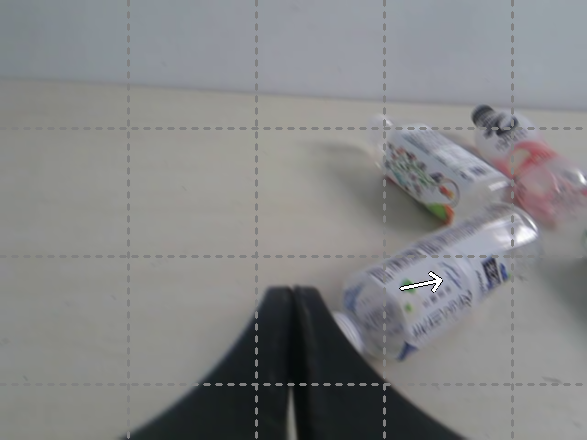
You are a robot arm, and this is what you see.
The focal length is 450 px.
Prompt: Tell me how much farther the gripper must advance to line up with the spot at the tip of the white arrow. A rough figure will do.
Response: ~0.17 m

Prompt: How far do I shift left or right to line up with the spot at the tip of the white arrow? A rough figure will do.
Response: right 0.10 m

